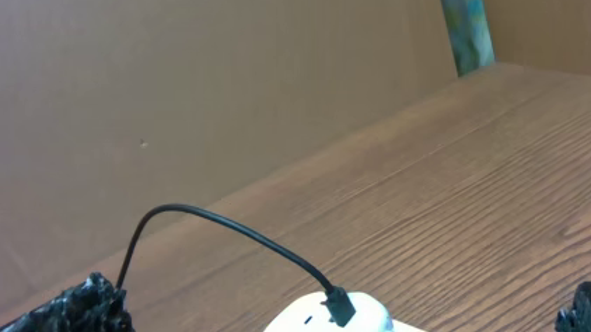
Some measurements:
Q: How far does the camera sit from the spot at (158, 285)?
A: 520 millimeters
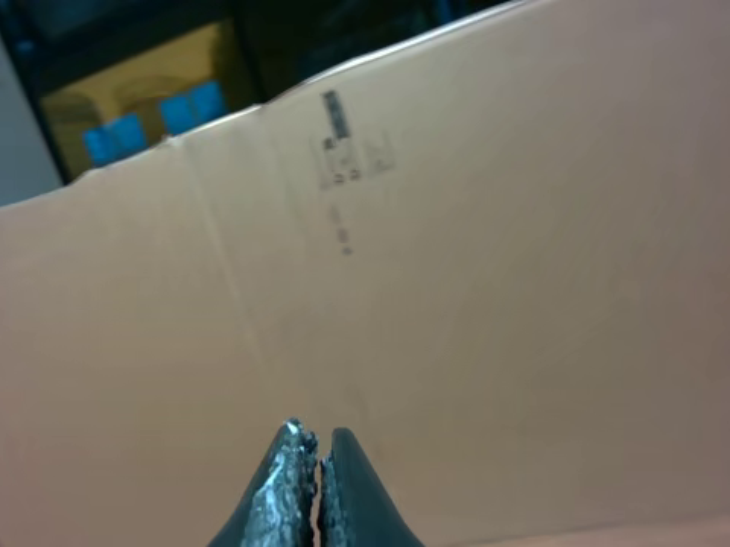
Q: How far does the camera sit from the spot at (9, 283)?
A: 805 millimeters
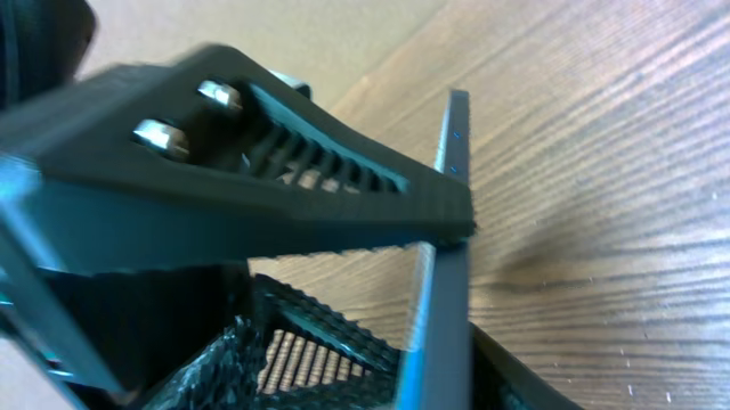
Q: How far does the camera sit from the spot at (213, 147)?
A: 79 millimeters
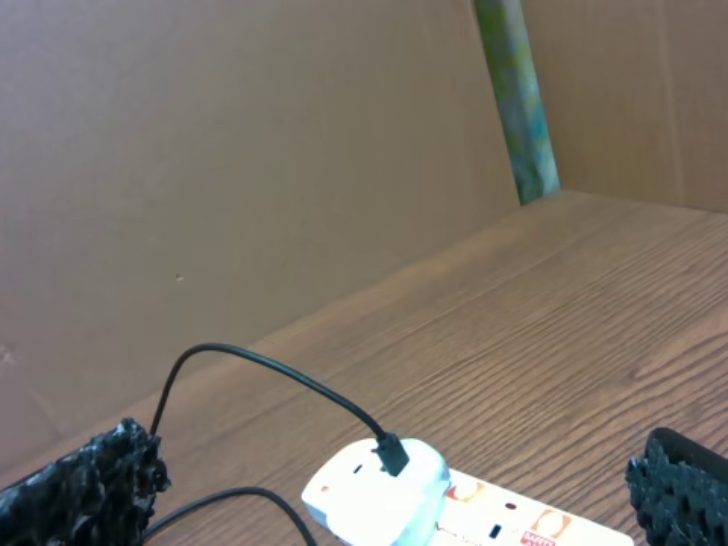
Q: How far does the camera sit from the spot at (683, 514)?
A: 78 millimeters
